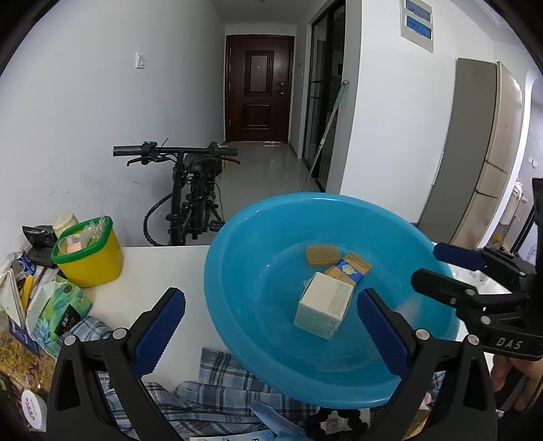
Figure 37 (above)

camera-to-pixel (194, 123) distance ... 1.8 m
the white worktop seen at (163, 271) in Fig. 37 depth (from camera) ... 0.3 m
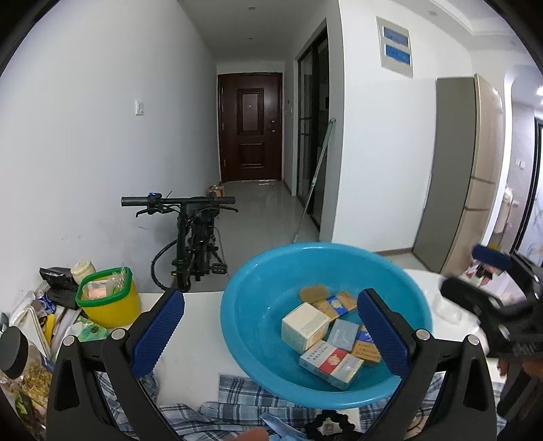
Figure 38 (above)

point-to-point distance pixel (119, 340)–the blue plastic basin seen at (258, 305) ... 0.3 m
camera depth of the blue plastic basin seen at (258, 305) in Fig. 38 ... 0.4 m
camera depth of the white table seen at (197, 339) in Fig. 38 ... 0.3 m
